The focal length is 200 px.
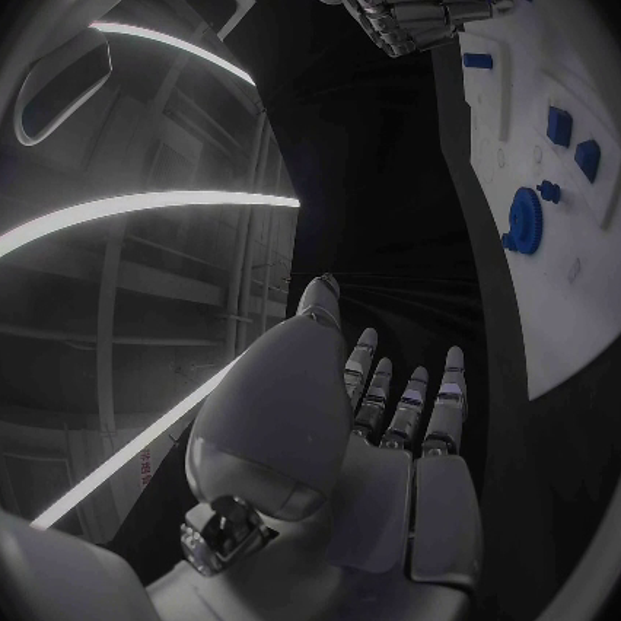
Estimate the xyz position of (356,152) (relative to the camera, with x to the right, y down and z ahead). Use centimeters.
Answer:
(34.1, -93.4, 124.1)

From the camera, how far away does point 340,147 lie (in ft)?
4.197

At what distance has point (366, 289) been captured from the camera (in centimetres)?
129.7

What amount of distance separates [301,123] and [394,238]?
101.9cm

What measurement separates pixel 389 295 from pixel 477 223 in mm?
892

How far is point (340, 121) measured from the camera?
114.3 centimetres

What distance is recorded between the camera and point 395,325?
1054mm

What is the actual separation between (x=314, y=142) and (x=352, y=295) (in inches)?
40.19

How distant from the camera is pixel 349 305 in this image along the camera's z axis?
4.358 ft

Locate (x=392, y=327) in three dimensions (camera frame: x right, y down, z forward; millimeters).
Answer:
(473, 77, 1062)

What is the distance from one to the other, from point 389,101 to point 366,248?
0.852 meters

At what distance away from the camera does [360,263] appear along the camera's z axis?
4.659ft

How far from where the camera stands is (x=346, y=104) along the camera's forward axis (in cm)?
104.1

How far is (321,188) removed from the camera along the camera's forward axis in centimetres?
159.3

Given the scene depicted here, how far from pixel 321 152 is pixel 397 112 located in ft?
2.102

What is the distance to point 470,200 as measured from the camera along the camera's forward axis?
315 millimetres

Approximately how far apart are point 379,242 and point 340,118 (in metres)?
0.782

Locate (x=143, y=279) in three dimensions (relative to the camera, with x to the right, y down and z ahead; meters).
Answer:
(-1.911, -0.291, 1.742)
